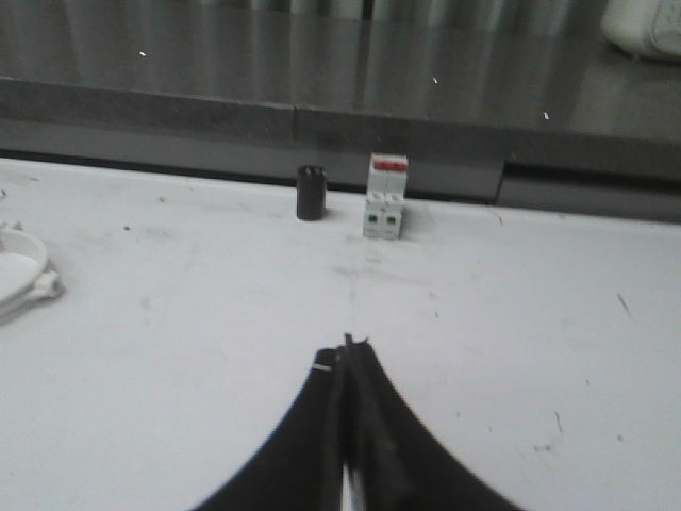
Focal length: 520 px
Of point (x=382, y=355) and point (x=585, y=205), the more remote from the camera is point (x=585, y=205).
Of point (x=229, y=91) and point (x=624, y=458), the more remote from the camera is point (x=229, y=91).
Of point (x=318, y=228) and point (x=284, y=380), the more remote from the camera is point (x=318, y=228).
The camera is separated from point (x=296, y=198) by 52.5 centimeters.
